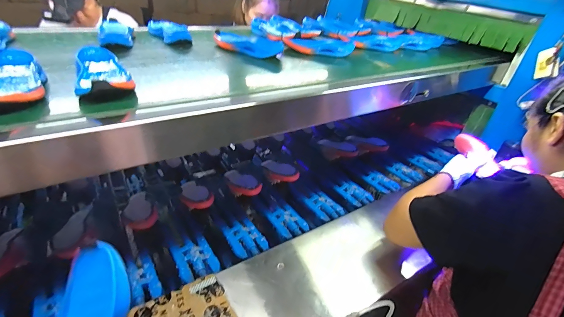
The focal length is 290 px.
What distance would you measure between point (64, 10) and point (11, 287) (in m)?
0.922

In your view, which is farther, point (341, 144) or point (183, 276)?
point (341, 144)

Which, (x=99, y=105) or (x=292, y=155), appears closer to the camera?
(x=99, y=105)

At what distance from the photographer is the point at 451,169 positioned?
79.6cm

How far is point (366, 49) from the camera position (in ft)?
3.334

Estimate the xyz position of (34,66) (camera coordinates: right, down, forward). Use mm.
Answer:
(-439, -163, 514)

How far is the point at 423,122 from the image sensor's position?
4.508 ft

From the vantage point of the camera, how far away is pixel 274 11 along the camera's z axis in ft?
4.637

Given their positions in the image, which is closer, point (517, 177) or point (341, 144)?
point (517, 177)

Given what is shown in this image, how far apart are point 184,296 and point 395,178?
0.926 m

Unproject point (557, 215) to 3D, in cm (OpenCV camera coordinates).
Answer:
(46.8, 9.7, 49.3)

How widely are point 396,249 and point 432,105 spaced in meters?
0.834

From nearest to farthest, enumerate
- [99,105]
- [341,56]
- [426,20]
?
1. [99,105]
2. [341,56]
3. [426,20]

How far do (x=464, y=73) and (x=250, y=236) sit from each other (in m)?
1.004

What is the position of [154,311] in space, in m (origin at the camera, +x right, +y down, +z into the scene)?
(-0.253, 0.302, 0.573)

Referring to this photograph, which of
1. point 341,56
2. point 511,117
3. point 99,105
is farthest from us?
point 511,117

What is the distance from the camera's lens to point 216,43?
2.857 ft

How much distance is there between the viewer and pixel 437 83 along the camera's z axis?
115.7 cm

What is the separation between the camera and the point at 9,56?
527 millimetres

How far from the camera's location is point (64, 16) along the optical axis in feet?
3.420

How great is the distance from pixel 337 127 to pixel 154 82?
33.83 inches

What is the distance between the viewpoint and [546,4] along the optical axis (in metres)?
0.901

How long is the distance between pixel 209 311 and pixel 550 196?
666mm
